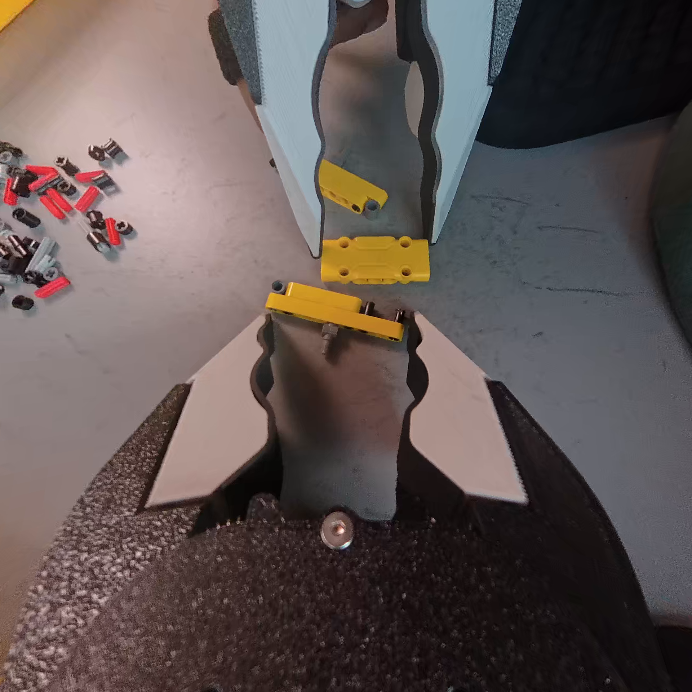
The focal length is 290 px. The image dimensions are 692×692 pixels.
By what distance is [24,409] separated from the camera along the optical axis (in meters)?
0.14

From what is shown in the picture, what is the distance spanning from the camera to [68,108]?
0.18 m

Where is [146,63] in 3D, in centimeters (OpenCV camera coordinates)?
(-12.9, -18.4, 18.9)

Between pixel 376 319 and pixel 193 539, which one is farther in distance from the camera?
pixel 376 319

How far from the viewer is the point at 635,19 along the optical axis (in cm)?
17.0

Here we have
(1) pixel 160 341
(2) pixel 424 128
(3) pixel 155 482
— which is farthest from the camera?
(1) pixel 160 341

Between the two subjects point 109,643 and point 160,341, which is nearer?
point 109,643

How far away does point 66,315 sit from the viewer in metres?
0.15

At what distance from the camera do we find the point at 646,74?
163 millimetres

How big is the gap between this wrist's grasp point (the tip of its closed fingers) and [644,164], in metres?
0.20

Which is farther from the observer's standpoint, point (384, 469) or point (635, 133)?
point (635, 133)

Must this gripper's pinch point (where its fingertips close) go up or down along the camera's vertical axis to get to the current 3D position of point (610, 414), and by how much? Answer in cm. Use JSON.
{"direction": "down", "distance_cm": 4.8}

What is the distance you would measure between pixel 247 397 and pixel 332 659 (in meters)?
0.06

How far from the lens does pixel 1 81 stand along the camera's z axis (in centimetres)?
18.4

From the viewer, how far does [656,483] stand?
136 millimetres

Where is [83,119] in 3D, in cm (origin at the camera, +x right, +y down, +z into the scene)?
(-16.2, -14.0, 17.9)

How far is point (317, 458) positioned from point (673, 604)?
166 mm

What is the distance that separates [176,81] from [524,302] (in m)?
0.25

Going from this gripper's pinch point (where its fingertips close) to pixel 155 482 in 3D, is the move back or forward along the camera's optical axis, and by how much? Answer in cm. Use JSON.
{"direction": "back", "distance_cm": 8.9}

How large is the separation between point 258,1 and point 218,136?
0.334 ft

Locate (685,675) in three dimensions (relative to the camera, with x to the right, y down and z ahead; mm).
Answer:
(128, 124, 109)

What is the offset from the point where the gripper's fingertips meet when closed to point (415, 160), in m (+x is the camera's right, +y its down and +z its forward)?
(0.042, -0.097, 0.022)

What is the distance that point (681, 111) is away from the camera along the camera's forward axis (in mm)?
181

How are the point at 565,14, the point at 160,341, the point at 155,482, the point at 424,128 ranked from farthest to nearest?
the point at 565,14 > the point at 160,341 > the point at 424,128 > the point at 155,482

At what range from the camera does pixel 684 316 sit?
15.1 cm

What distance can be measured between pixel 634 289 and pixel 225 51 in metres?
0.23

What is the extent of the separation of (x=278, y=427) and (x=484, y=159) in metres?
0.19
